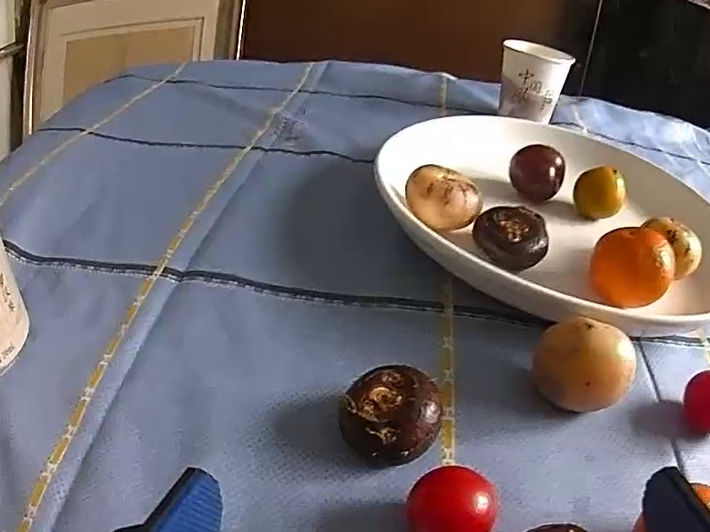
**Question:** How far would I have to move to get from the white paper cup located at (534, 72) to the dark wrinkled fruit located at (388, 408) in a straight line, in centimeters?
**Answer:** roughly 39.4 cm

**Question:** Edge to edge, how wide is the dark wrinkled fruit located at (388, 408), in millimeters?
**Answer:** roughly 39 mm

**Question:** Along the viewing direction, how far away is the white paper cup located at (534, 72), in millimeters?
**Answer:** roughly 448 mm

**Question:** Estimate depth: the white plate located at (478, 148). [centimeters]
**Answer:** roughly 38.9 cm

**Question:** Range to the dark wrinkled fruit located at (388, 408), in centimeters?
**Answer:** roughly 19.0 cm

